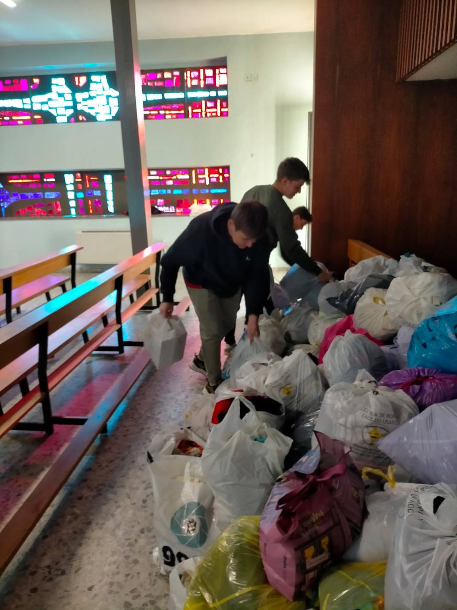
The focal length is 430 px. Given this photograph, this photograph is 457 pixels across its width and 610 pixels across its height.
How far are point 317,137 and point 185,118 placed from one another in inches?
126

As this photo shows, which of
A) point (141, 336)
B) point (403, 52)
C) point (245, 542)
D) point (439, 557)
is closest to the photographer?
point (439, 557)

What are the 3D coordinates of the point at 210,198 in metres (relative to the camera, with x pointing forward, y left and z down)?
(6.36, 0.26, -1.56)

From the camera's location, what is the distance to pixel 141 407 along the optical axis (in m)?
2.54

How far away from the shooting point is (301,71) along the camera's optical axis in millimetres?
5602

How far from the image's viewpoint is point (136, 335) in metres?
3.70

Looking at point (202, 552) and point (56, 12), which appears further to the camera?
point (56, 12)

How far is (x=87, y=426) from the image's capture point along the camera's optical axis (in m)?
2.14

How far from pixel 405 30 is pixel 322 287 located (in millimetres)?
1775

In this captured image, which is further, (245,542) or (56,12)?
(56,12)

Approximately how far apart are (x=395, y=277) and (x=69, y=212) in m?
5.63

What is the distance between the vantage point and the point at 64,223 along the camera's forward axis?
640 cm

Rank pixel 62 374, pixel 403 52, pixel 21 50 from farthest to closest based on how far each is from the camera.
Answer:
1. pixel 21 50
2. pixel 403 52
3. pixel 62 374

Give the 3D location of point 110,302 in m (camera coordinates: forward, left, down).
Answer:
(3.34, 0.91, -0.02)

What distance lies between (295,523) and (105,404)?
1648 millimetres

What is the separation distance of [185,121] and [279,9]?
1.77 metres

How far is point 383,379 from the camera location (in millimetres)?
1480

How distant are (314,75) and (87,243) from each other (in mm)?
4118

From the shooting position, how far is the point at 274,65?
5602 millimetres

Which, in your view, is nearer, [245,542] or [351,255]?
[245,542]

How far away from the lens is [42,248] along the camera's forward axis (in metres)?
6.49

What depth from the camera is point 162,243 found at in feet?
14.1

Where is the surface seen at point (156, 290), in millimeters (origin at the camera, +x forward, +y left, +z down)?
(4328, 721, -148)
